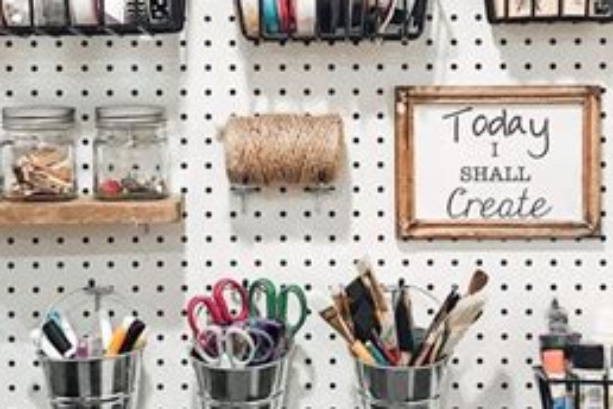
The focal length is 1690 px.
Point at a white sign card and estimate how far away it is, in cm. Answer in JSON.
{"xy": [497, 162], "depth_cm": 171.6}
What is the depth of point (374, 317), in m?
1.646
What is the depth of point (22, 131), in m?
1.656
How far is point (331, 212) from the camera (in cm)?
172.1
